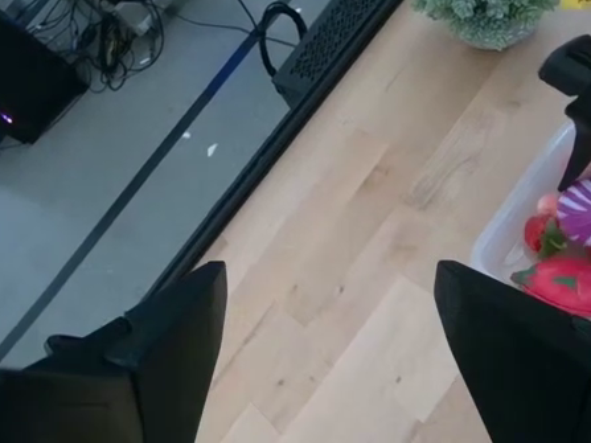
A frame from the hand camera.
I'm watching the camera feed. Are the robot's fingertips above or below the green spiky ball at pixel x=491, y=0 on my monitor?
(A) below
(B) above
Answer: (A)
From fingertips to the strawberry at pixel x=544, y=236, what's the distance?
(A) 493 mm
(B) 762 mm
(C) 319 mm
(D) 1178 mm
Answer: (C)
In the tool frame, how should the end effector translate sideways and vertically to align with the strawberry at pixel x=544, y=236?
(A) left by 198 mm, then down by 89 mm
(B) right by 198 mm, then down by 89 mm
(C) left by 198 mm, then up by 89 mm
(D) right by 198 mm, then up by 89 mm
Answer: (B)
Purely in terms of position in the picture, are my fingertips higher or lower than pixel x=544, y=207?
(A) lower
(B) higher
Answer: (A)
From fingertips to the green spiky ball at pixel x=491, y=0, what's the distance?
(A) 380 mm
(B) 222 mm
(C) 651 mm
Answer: (A)
